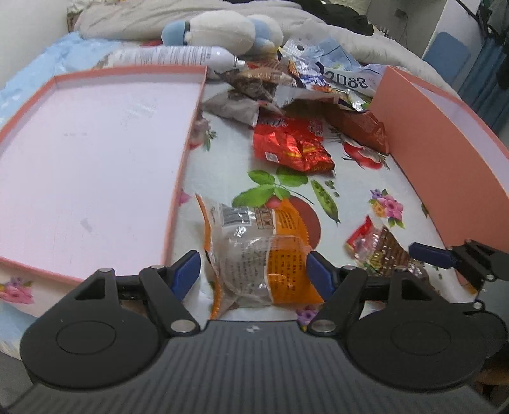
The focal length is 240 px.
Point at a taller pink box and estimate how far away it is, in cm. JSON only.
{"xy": [446, 178], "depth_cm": 23.8}
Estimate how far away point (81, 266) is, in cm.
15.7
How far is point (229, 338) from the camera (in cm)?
5.7
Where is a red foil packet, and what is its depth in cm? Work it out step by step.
Location: (292, 143)
Edge pixels: (252, 138), (325, 148)
Apparent span = √((325 - 252)² + (148 - 138)²) = 74 px
Physical span ≈ 8.9 cm
Depth = focal length · physical span / apparent span = 240 · 8.9 / 74 = 28.9 cm
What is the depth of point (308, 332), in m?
0.06
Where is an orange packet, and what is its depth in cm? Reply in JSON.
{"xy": [286, 229], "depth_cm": 15.6}
